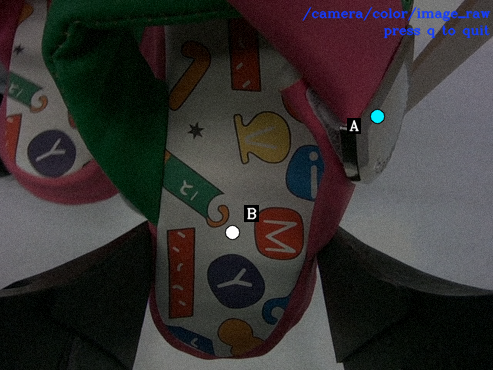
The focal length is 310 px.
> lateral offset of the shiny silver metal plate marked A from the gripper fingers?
0.038 metres to the right, approximately.
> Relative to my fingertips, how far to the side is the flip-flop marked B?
From here, 0.001 metres to the left.
